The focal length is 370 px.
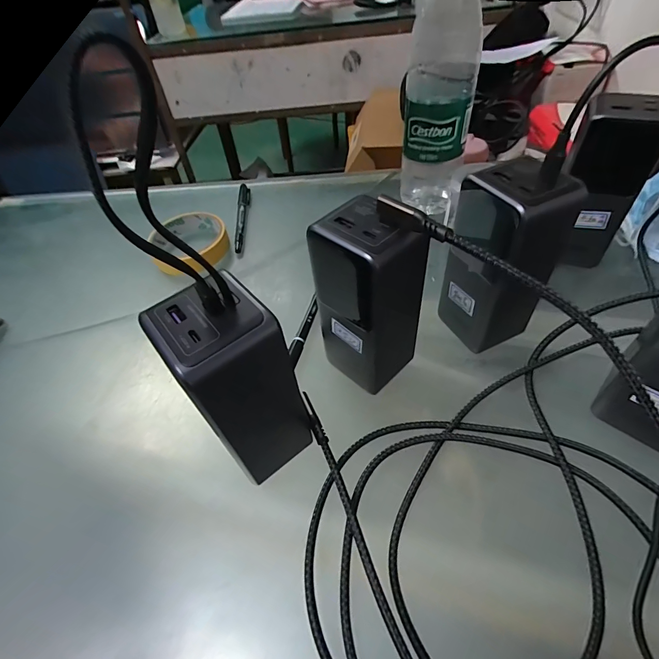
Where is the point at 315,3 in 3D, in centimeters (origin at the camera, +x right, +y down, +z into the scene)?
(-4.2, -95.9, 109.6)

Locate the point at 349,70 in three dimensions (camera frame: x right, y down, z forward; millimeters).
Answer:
(54, -696, 1002)

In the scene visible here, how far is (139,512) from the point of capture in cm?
44.7

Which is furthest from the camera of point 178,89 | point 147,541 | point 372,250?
point 178,89

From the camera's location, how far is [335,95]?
1.010 metres

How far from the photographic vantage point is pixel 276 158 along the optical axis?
2246mm

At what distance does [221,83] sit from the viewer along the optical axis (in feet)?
3.286

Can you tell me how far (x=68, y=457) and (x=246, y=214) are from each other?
1.062 feet

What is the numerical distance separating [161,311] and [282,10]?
4.253ft

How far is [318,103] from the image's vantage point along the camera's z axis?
3.401ft

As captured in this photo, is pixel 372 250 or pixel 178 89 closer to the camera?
pixel 372 250

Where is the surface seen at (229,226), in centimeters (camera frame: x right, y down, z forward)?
(-11.3, -11.7, 42.4)

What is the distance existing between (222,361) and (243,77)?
112.1 centimetres

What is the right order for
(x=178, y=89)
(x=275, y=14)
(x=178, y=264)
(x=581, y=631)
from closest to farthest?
1. (x=178, y=264)
2. (x=581, y=631)
3. (x=178, y=89)
4. (x=275, y=14)

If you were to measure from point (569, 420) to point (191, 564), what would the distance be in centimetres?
47.7

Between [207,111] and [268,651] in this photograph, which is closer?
[268,651]

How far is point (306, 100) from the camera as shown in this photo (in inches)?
40.54

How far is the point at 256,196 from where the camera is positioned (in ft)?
1.568

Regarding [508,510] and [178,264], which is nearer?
[178,264]

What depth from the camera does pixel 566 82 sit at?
0.667m

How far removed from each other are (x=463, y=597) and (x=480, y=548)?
43 millimetres

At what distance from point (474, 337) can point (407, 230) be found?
12.9cm

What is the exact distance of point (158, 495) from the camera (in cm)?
45.0
